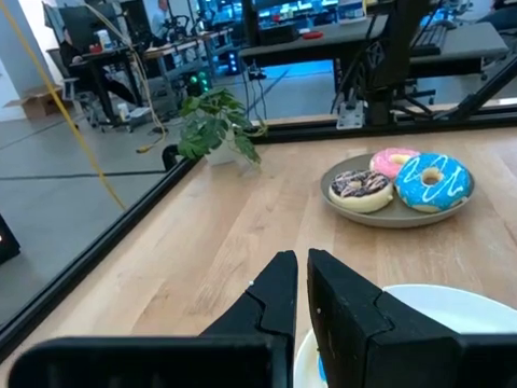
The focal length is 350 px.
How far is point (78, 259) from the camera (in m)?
0.452
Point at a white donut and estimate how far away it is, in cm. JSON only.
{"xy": [360, 192], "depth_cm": 44.8}
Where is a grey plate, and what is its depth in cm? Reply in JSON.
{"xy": [395, 216], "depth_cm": 42.8}
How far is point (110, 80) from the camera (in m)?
4.172
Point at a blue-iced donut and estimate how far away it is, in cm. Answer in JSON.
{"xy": [433, 178], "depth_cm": 42.6}
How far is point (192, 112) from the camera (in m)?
0.651
